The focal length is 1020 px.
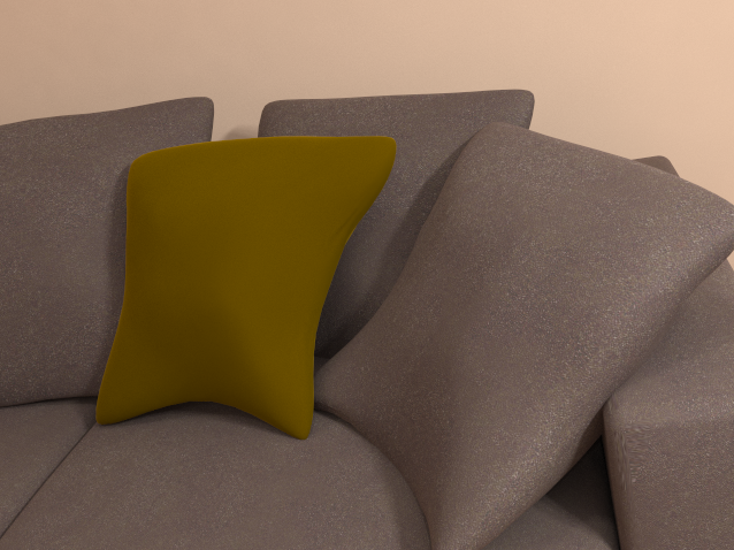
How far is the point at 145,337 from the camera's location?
1.96 meters

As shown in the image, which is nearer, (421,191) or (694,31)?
(421,191)

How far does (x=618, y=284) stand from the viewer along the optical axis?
134cm

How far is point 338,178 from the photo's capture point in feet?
5.96

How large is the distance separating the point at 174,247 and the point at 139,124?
1.61 ft

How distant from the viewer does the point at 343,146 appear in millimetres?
1843

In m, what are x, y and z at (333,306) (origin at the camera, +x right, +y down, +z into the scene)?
(-0.07, 0.06, 2.05)

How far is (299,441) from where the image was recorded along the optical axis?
1791mm

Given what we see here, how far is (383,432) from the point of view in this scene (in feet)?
5.49

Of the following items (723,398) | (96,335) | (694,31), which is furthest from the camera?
(694,31)

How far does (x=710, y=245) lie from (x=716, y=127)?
1352mm

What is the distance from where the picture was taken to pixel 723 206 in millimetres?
1350

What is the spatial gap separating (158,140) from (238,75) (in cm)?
50

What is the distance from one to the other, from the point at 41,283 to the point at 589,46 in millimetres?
1412

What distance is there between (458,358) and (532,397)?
15 centimetres

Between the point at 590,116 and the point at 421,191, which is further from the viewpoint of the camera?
the point at 590,116

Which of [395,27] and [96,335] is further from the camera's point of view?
[395,27]

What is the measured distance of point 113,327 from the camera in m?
2.14

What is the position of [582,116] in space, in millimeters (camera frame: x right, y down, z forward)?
(557, -409, 2596)

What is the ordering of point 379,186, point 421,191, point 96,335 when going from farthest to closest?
1. point 96,335
2. point 421,191
3. point 379,186

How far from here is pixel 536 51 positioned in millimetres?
2551

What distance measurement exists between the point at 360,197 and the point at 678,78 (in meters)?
1.13

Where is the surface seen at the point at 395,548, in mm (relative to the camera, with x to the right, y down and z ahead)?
(42, 395, 1485)
